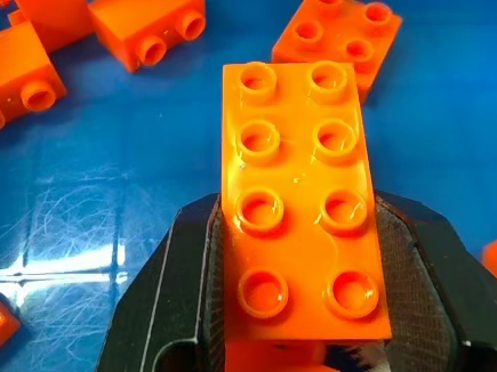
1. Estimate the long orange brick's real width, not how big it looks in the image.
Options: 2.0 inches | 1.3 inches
1.3 inches
